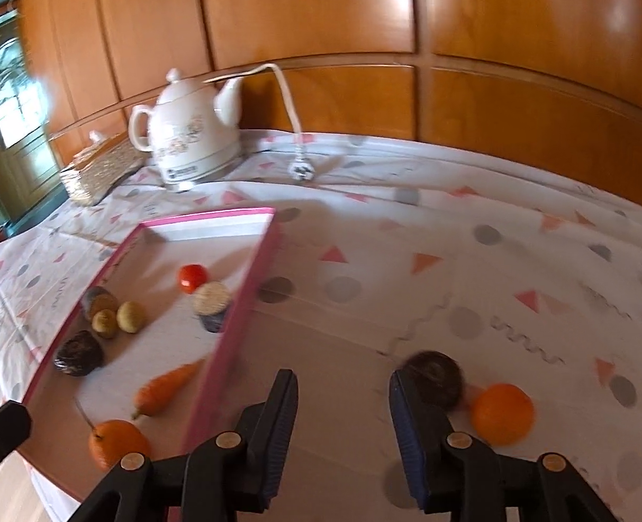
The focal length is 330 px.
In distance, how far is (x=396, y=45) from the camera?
1.225 feet

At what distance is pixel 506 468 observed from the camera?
0.199 feet

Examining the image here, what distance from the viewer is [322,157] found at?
49.4cm

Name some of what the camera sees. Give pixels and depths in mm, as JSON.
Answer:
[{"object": "patterned tablecloth", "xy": [562, 293], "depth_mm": 240}, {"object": "dark round fruit", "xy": [436, 376], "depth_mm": 181}, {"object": "carrot", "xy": [165, 391], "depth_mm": 193}, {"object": "tomato", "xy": [192, 277], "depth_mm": 273}, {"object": "orange", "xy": [502, 413], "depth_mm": 146}, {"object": "stem", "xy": [83, 414], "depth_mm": 194}]

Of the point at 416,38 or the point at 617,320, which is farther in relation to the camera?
the point at 416,38

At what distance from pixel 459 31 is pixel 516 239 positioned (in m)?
0.28

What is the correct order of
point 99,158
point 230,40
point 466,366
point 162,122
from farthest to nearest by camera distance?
point 99,158
point 230,40
point 162,122
point 466,366

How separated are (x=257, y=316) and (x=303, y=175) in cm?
24.2

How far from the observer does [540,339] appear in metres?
0.21

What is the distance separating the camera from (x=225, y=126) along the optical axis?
0.47 meters

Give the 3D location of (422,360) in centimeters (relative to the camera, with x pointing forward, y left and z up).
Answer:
(19.2, -6.4, -6.2)

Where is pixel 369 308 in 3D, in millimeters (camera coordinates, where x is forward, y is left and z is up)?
(255, -38, -38)

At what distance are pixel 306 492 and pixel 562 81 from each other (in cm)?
50.8

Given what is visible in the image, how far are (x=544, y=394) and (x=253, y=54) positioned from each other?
606mm

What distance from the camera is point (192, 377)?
0.21 meters

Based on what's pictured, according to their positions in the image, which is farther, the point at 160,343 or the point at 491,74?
the point at 491,74

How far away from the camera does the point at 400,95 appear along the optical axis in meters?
0.42

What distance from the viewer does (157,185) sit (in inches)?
21.02
